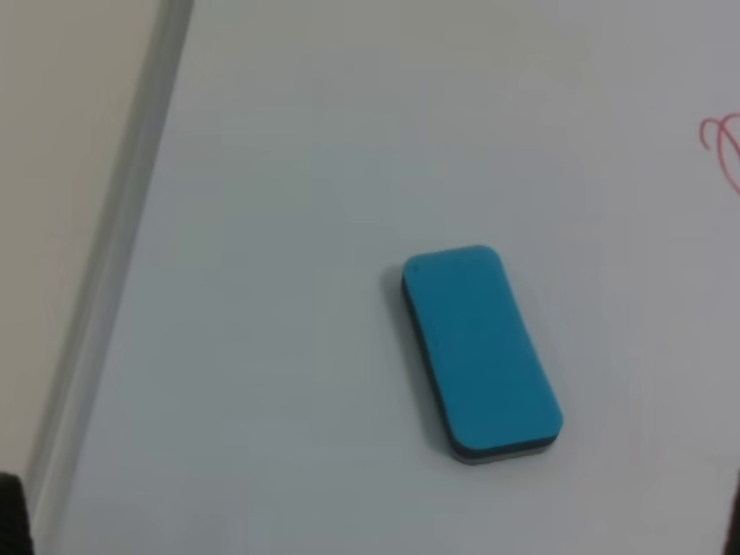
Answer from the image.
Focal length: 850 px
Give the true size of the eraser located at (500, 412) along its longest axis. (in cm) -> 10.7
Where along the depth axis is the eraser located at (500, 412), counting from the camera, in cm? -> 38.2
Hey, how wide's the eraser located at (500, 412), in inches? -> 2.0
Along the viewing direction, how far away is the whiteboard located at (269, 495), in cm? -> 38.2
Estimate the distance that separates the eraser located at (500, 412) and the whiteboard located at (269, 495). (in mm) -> 111
